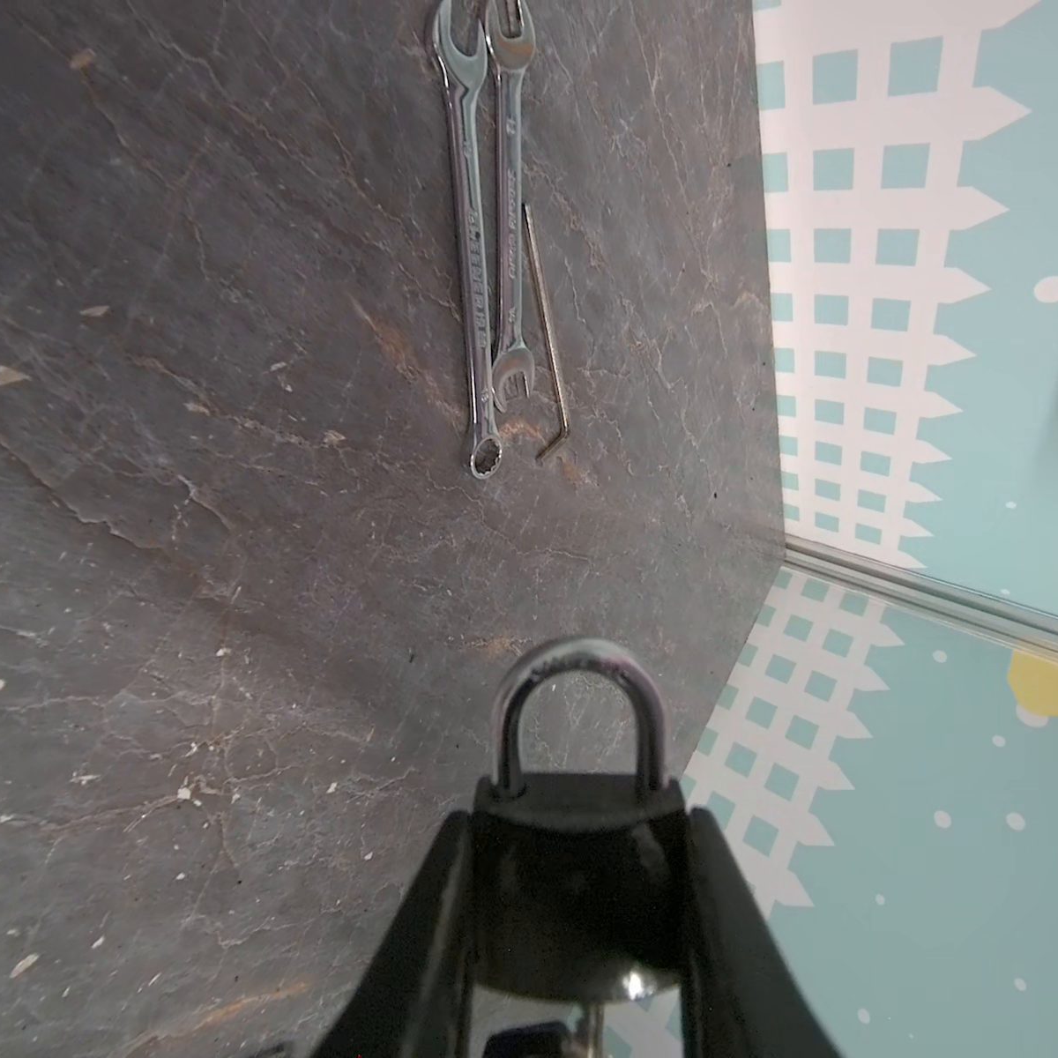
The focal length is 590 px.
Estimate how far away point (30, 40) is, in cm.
13.3
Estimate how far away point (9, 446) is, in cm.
14.7
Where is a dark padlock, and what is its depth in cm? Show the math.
Position in the image: (579, 872)
Opposite edges: (472, 823), (685, 819)
Size in pixels = sqrt((685 - 472)^2 + (823 - 819)^2) = 213 px
Real size ≈ 3.2 cm
Depth = focal length * real size / size in pixels = 590 * 3.2 / 213 = 8.9 cm
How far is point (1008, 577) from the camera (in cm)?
66.3
